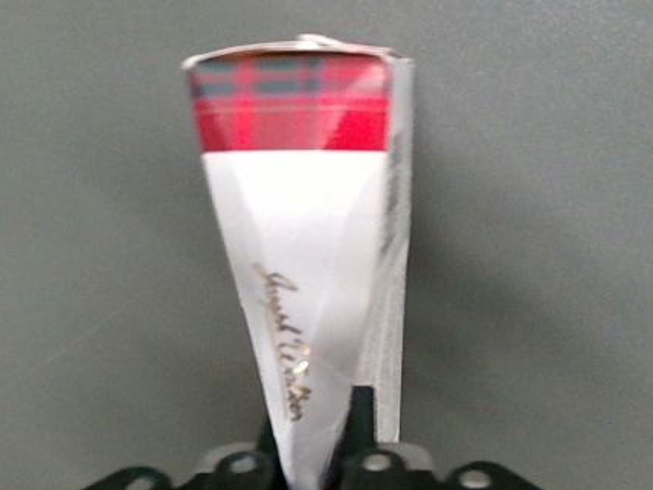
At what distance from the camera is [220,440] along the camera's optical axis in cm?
26.3

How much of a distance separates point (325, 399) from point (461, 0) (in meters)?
0.143

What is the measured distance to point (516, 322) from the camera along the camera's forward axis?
0.222m

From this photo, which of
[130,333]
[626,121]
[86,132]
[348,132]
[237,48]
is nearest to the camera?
[348,132]

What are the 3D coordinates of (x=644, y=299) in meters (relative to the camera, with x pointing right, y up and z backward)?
(0.116, -0.020, -0.209)

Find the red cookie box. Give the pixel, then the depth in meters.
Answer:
(304, 263), 0.123 meters

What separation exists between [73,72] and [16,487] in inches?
7.82

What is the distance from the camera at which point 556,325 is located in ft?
0.718

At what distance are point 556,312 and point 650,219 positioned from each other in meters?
0.047

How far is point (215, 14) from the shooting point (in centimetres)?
21.5

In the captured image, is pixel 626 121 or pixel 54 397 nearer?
pixel 626 121

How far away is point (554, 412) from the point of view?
0.228m

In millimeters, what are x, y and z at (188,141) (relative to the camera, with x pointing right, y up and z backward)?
(-53, 40, -230)

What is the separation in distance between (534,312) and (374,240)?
0.394 feet

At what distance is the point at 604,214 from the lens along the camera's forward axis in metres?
0.205

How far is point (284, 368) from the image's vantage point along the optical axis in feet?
0.409

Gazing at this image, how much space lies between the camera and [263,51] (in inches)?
4.68

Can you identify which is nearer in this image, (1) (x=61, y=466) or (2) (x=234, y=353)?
(2) (x=234, y=353)
